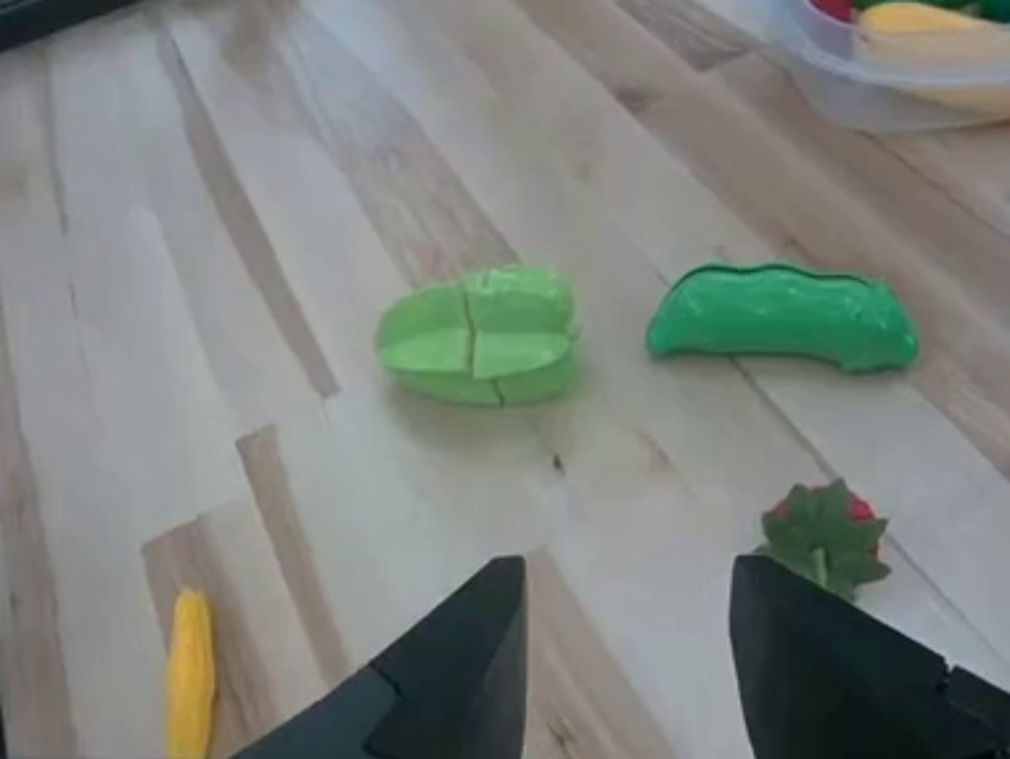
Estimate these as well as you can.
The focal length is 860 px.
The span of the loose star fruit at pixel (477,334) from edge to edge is 1.8 inches.
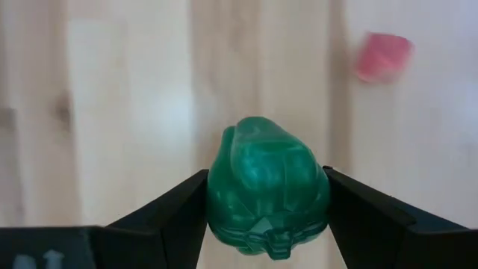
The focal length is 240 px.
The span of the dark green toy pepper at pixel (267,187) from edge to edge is 1.7 inches.
